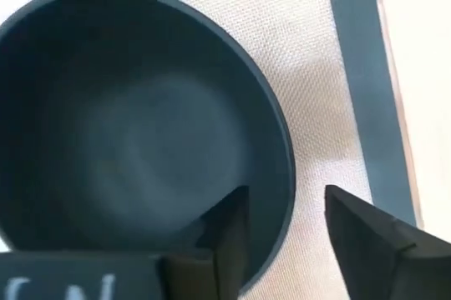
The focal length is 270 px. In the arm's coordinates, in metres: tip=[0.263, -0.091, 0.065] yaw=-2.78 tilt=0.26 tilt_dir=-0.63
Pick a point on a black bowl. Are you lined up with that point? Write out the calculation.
Black bowl: at (140, 127)
Spot straight below the gripper: (289, 199)
Gap right in the picture ≈ -0.091 m
Gap up in the picture ≈ 0.028 m
Picture right, in the arm's axes = (cos(yaw), sin(yaw)) = (cos(-2.78), sin(-2.78)) = (-0.935, -0.354)
Picture up, in the arm's axes = (-sin(yaw), cos(yaw)) = (0.354, -0.935)
Move = gap right * picture right + gap up * picture up = -0.091 * (-0.935, -0.354) + 0.028 * (0.354, -0.935) = (0.095, 0.006) m
New position = tip + move = (0.263, -0.091) + (0.095, 0.006) = (0.358, -0.085) m
Length of the move = sqrt(0.095^2 + 0.006^2) = 0.095 m
Lined up (within 0.02 m)? 0.095 >= 0.02, so no
